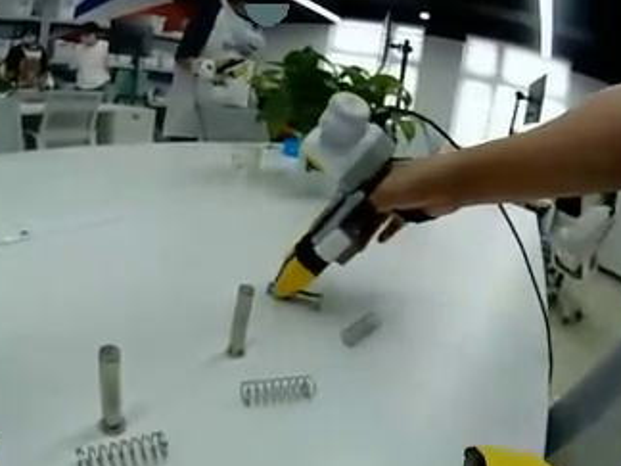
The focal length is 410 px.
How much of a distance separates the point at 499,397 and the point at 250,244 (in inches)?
14.21

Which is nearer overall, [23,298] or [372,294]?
[23,298]

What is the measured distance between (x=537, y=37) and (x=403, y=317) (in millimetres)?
5295

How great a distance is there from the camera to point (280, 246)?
55.4cm

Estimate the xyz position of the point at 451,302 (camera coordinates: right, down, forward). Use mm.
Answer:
(182, 84, 492)

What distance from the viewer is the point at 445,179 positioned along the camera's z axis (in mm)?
341

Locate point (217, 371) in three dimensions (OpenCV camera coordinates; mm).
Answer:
(-66, 100, 276)

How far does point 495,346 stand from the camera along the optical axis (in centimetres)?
40.2

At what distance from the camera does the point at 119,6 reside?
177.16 inches

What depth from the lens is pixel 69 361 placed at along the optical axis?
23.9cm

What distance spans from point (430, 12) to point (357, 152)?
542.2cm

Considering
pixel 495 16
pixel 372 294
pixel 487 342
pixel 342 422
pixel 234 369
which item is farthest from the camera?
pixel 495 16

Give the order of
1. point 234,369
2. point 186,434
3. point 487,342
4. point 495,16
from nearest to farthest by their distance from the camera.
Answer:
point 186,434
point 234,369
point 487,342
point 495,16

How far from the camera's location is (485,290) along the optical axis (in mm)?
561

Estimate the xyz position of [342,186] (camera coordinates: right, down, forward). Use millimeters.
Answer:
(29, -41, 361)

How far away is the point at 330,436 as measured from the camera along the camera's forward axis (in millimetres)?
238

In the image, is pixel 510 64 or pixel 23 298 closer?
pixel 23 298

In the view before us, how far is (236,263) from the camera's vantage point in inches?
18.45

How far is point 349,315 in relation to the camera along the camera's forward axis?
0.405 m

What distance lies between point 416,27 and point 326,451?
5.783 metres

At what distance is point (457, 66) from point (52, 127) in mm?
4738

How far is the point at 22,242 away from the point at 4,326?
18.5cm
